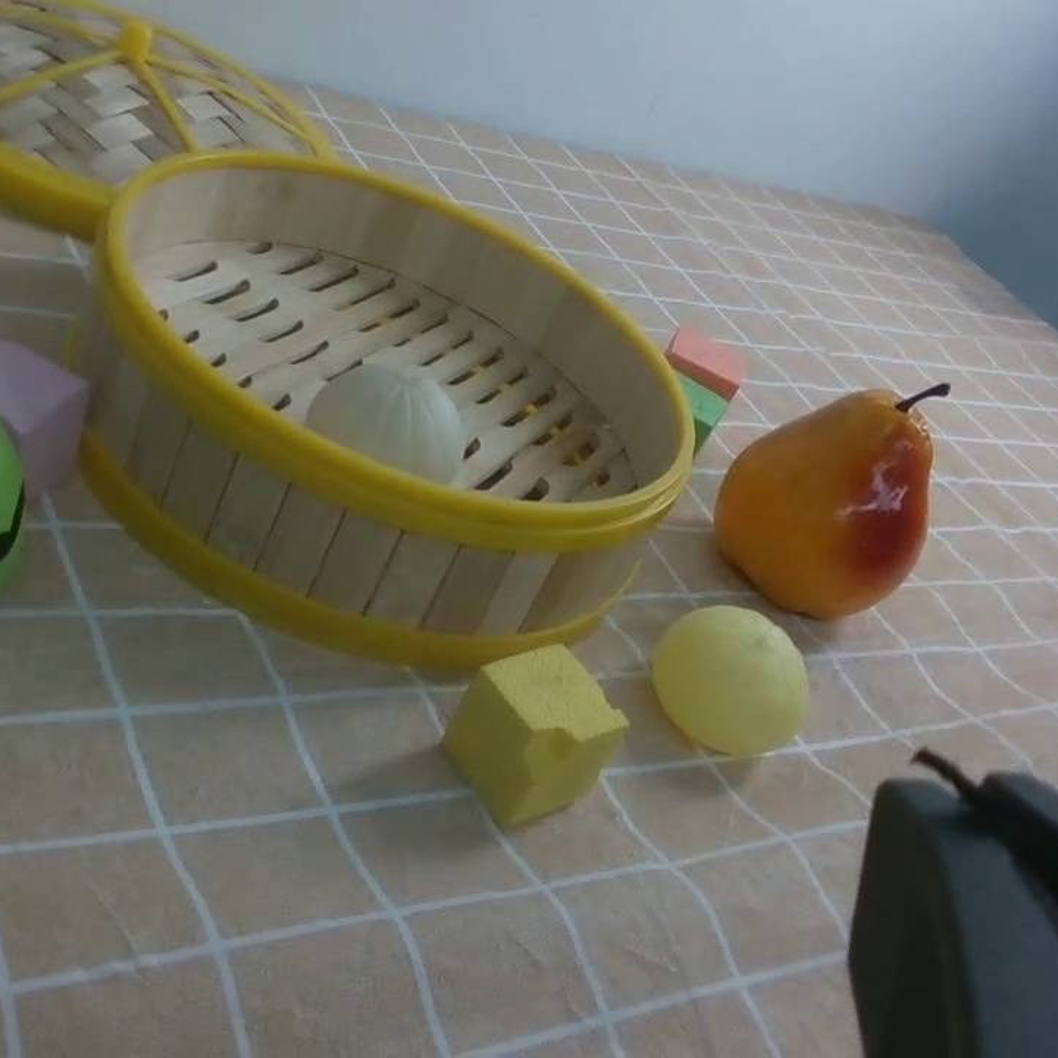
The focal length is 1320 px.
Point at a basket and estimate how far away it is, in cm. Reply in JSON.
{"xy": [287, 266], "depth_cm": 54.6}
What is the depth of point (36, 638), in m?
0.366
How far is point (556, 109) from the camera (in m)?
0.903
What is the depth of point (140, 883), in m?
0.317
